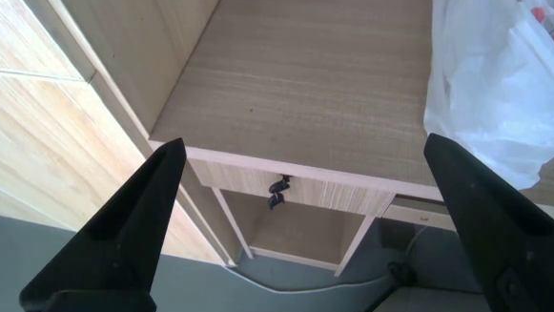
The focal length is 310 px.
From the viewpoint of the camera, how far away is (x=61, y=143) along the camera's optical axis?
42.5cm

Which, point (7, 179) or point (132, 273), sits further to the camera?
point (7, 179)

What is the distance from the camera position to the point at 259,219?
0.966 meters

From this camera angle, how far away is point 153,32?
376mm

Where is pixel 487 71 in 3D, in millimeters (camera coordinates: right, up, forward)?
(195, 79, 290)

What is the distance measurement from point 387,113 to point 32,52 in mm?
388

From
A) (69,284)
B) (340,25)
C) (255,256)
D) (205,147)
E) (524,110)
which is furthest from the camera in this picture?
(255,256)

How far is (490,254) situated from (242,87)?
38.9cm

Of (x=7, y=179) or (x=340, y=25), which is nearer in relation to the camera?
(x=340, y=25)

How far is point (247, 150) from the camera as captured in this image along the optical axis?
1.263ft

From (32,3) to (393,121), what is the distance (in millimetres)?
380

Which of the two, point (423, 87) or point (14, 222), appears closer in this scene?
point (423, 87)

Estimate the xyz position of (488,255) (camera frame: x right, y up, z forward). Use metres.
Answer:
(0.061, -0.029, 0.090)

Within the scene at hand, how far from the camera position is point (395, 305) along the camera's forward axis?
941 mm

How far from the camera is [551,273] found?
0.232ft

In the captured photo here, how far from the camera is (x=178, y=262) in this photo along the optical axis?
41.00 inches

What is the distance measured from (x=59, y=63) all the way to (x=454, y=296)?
1123mm

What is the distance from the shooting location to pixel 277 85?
1.449ft

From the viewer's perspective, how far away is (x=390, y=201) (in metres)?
0.441

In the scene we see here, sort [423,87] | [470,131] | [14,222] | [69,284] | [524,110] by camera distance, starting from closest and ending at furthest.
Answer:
[69,284]
[524,110]
[470,131]
[423,87]
[14,222]

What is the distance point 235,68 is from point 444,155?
1.285 feet

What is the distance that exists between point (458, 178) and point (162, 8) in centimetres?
39.6

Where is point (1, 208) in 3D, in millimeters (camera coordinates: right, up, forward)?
(-826, -157, 915)
